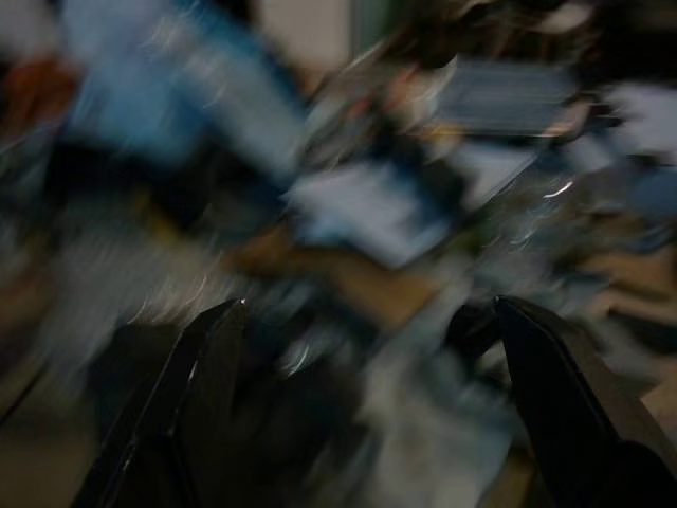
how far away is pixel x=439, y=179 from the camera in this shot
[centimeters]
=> Around 32.5 cm.
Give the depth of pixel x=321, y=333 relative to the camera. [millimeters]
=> Around 221 mm.
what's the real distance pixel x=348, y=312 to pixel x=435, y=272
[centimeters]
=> Around 6.4 cm.
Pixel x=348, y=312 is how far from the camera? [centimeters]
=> Around 23.3 cm.
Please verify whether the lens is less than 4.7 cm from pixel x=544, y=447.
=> No.
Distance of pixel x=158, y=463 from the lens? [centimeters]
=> Around 6.5 cm.
